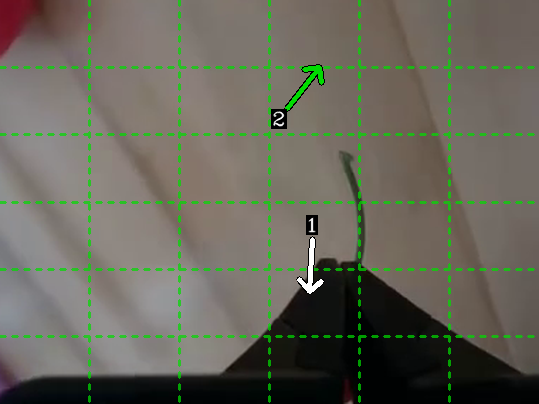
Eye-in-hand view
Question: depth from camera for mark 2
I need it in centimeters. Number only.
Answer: 17

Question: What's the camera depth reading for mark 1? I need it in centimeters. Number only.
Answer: 9

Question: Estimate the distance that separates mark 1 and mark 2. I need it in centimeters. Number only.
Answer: 11

